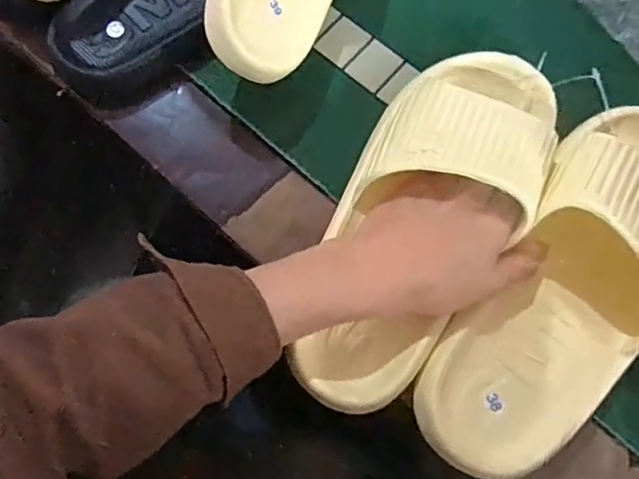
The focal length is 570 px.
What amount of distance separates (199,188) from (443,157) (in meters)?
0.16

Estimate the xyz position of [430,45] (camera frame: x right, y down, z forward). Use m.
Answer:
(0.083, -0.152, 0.449)

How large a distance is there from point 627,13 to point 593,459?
1.072ft

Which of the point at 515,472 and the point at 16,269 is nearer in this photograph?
the point at 515,472

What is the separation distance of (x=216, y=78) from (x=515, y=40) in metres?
0.23

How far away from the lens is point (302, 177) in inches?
15.82

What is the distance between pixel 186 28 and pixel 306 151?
0.13m

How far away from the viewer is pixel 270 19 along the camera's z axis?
36.9cm

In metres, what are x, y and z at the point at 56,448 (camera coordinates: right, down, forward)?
(-0.124, 0.098, 0.259)

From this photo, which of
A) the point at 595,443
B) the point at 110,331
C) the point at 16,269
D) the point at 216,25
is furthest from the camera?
the point at 16,269

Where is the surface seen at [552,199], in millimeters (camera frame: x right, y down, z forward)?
(136, -26, 367)

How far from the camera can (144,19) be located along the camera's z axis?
397 millimetres

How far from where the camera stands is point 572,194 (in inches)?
14.40

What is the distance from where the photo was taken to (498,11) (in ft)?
1.52

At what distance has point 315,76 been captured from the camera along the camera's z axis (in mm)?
427

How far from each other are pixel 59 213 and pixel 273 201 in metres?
0.34

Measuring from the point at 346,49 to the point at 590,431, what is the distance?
303 millimetres

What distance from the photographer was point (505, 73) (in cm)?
41.7

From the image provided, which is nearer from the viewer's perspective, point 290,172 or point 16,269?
point 290,172

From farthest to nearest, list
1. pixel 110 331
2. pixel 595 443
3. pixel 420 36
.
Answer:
pixel 420 36
pixel 595 443
pixel 110 331

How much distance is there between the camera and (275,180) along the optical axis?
40.0 centimetres

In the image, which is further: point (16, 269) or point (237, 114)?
point (16, 269)

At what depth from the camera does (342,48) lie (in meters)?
0.44
